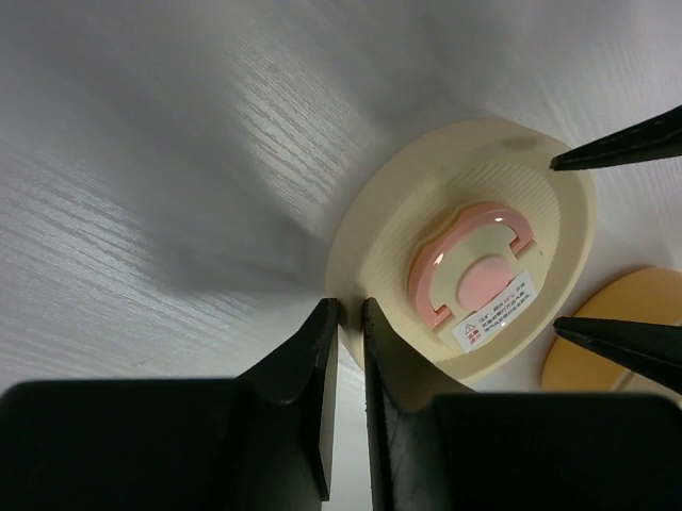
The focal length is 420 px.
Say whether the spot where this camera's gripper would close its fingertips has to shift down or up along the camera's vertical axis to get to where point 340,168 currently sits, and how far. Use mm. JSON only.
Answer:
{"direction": "up", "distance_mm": 47}

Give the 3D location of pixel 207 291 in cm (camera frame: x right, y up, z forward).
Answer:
(-4.6, -1.1, 13.6)

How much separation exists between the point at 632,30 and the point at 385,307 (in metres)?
0.138

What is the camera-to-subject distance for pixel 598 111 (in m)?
0.167

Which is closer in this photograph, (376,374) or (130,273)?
(376,374)

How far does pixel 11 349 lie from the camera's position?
0.119 metres

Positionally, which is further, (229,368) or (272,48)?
(229,368)

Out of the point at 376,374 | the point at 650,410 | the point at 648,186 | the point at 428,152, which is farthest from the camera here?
the point at 648,186

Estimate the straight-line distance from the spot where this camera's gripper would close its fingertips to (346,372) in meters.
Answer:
0.046

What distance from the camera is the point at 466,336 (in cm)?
17.6

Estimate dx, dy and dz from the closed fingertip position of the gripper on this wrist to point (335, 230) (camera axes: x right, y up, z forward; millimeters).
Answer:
(-5, 28, -5)

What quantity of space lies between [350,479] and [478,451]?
0.226m

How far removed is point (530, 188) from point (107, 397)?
0.502 ft

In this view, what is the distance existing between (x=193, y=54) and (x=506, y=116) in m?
0.107

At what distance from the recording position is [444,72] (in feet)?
0.432

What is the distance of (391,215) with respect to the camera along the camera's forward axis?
0.440ft

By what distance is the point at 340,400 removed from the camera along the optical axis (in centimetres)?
19.1

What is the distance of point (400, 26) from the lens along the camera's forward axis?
0.390 ft

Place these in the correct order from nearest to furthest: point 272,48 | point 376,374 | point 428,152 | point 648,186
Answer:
point 376,374 < point 272,48 < point 428,152 < point 648,186

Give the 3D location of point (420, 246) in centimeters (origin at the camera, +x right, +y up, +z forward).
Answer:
(2.6, 0.3, 14.6)

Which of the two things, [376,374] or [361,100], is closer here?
[376,374]

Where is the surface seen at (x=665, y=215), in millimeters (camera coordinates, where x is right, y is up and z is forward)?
(175, 22, 226)

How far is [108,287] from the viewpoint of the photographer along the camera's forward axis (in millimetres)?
122

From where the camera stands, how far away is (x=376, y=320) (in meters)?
0.119

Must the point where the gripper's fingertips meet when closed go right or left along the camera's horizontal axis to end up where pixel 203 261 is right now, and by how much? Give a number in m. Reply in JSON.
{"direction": "left", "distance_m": 0.046}
